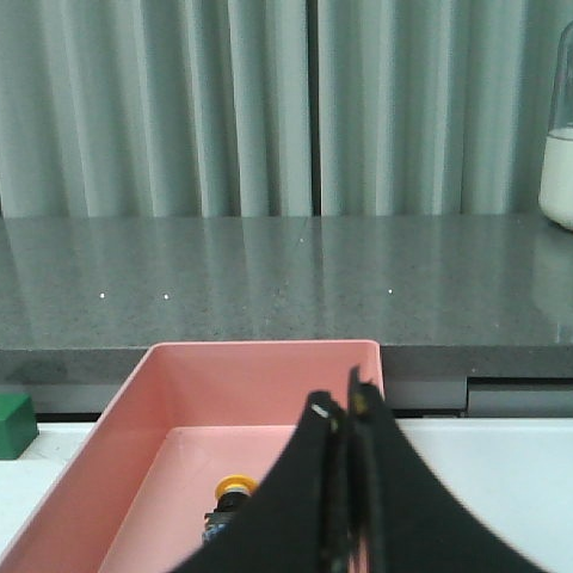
**What distance along the pointing axis separates the jaws from the bin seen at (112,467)?**
0.311 m

**Question for the scene: gripper goes 0.16 m ahead in its facing direction — is the button still beyond it? Answer yes or no.**
yes

**Give me the side offset to the bin, measured from the fingertips.**
left: 0.192 m

**Measure how far the button sits above or below the gripper's centerline in the wrist view.**
down: 0.274 m

**Which way is the button from the fingertips, left or right, and how far?**
left: 0.089 m

